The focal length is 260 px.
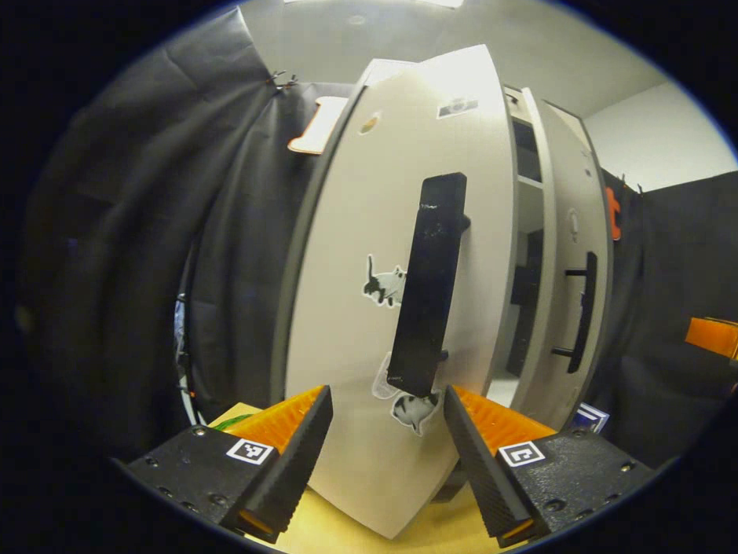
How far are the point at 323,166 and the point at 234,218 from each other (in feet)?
1.455

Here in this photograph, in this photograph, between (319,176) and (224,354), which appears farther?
(224,354)

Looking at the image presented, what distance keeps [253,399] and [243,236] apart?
21.77 inches

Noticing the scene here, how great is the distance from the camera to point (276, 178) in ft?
2.141

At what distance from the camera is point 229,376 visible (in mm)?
611

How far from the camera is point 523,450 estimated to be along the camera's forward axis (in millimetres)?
54

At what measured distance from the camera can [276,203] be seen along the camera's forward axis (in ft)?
2.151

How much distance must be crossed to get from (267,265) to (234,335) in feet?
0.799

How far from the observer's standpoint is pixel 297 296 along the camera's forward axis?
294 millimetres

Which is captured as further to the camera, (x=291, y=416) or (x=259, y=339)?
(x=259, y=339)

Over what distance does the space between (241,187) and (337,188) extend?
512 mm

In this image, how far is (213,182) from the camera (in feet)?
1.794

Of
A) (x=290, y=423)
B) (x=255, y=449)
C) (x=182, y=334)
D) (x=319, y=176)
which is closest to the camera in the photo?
(x=255, y=449)

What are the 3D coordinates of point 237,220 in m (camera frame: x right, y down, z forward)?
(-0.373, -0.179, 0.623)

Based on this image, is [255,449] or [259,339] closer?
[255,449]

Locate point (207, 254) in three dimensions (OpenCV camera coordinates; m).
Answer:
(-0.434, -0.067, 0.571)

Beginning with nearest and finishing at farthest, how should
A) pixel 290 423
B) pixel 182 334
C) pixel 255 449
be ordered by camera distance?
1. pixel 255 449
2. pixel 290 423
3. pixel 182 334

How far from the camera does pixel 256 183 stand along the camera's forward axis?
639mm

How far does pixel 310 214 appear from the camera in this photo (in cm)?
30.5

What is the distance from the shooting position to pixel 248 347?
63.5cm

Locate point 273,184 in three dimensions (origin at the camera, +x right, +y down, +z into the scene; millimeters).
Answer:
(-283, -304, 652)

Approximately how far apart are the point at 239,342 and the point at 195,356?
14.9 centimetres

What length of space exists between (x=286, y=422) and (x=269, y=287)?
2.006 feet
